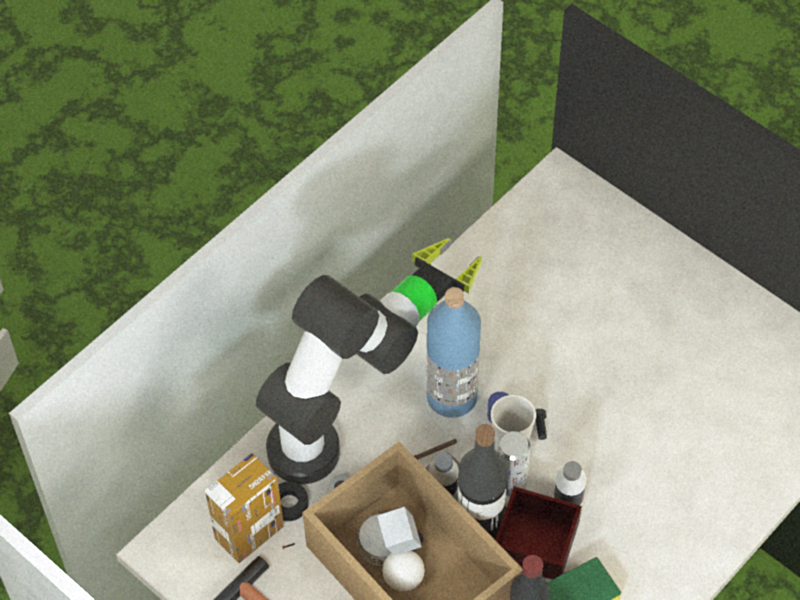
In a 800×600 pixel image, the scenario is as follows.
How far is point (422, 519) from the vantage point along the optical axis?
10.264 ft

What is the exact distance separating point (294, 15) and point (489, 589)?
7.575ft

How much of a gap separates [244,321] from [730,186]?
0.88 m

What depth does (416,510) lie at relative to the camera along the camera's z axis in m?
3.14

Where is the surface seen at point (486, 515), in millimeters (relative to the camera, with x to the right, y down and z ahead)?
(138, 343, 3023)

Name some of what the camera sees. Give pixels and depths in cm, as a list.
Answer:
- can (515, 458): 304.4 cm
- block (399, 531): 296.1 cm

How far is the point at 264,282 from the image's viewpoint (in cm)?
331.6

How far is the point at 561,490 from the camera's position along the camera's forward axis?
308.2cm

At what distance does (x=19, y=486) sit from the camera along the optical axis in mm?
4128

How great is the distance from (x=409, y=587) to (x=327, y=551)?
14.2 centimetres

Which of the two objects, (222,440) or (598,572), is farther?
(222,440)

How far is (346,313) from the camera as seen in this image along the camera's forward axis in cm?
293.5

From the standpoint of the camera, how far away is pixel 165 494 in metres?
3.50

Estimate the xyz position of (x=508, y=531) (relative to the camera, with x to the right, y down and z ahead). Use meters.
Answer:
(0.178, 0.380, 3.114)

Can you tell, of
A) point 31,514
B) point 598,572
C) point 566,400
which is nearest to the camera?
point 598,572

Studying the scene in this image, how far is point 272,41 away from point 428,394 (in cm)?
183.4

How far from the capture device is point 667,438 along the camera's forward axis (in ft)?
10.54

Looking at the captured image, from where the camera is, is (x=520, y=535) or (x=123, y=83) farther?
(x=123, y=83)
